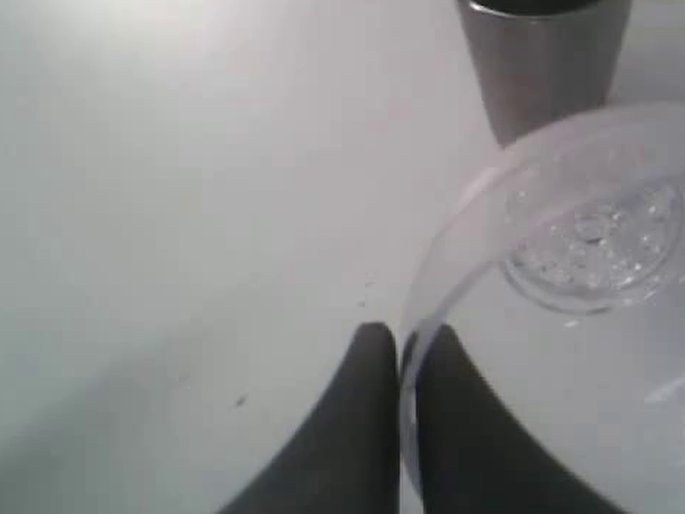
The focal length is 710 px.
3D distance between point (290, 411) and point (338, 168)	14 centimeters
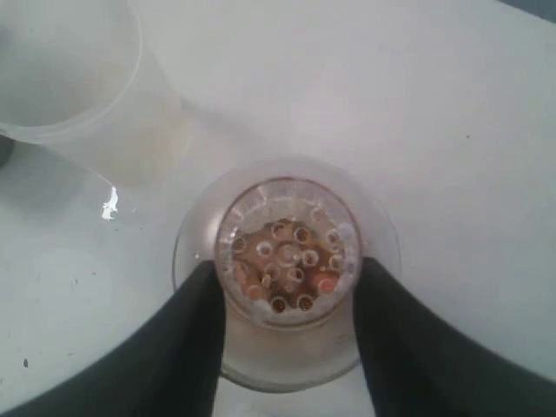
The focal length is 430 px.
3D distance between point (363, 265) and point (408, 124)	27 centimeters
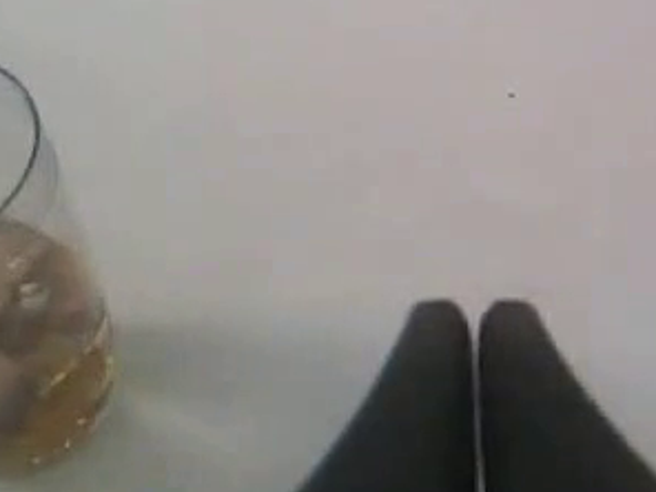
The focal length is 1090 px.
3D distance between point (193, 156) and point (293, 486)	17 centimeters
